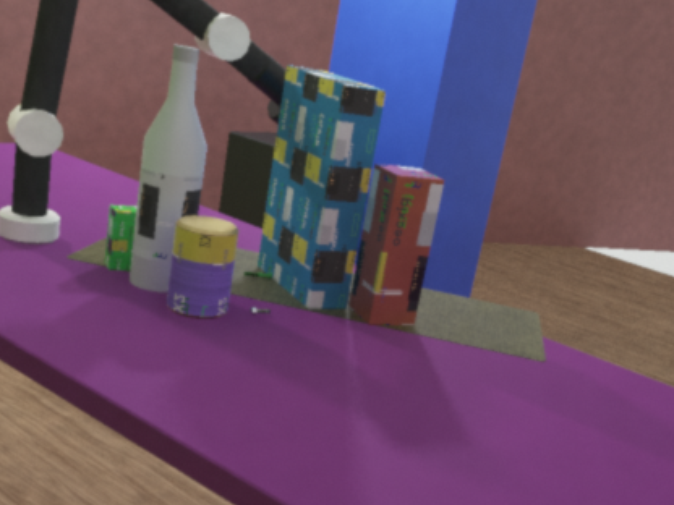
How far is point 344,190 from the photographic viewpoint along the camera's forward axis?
1.132m

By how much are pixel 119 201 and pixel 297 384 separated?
74.8 cm

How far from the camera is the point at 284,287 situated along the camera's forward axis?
4.036 feet

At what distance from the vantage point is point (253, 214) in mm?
2658

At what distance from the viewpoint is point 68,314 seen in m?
1.007

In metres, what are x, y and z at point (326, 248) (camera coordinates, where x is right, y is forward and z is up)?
(-0.013, 1.147, 0.005)

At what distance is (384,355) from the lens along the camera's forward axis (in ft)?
3.435

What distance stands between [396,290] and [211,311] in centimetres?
24.1

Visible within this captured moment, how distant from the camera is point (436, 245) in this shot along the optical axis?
2772mm

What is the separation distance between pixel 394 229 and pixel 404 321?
0.132 meters

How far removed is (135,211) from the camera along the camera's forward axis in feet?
3.853

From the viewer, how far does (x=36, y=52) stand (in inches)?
46.72

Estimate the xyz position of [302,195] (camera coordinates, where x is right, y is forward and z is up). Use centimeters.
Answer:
(-4.6, 118.9, 7.6)

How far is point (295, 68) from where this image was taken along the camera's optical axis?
1217mm

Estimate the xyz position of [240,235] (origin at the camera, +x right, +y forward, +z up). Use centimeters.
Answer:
(-15.8, 147.3, 2.7)
